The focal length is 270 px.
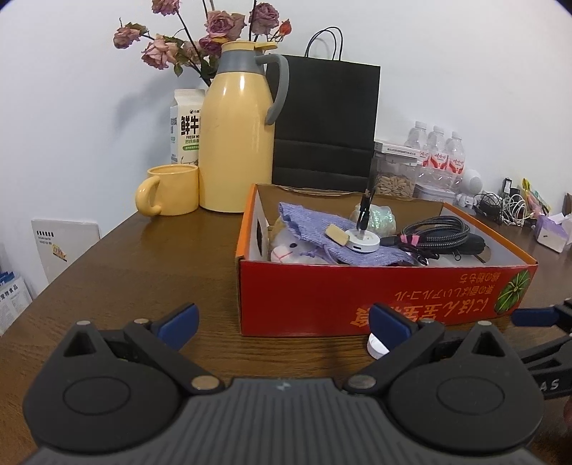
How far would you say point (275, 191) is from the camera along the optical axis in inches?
15.08

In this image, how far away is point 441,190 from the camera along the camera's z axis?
0.576m

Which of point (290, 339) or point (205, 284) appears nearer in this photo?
point (290, 339)

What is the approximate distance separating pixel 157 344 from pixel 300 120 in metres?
0.561

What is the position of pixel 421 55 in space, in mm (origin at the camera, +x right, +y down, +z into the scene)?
(384, -513, 545)

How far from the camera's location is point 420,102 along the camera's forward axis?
605 mm

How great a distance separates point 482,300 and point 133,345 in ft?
0.929

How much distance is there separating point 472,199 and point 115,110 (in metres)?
1.110

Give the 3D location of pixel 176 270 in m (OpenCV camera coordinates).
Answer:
(-0.123, 0.036, 0.285)

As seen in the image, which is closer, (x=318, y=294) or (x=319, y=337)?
(x=318, y=294)

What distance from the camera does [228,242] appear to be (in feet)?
1.182

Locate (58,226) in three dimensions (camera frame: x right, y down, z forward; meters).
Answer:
(-0.867, -0.048, 0.749)

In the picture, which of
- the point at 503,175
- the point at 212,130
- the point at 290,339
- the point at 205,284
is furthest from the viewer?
the point at 503,175

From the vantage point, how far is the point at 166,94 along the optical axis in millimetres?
605

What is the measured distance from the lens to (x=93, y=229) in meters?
0.760

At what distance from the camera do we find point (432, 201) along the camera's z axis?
0.405 m

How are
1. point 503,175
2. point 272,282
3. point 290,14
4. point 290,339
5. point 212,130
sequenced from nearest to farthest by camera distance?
point 272,282, point 290,339, point 212,130, point 290,14, point 503,175

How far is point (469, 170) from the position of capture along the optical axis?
2.094ft

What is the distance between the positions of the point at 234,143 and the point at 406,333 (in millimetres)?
401

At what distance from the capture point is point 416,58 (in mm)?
550

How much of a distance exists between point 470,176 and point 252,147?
24.83 inches

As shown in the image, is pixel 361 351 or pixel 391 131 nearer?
pixel 361 351

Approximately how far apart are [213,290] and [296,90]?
1.541ft
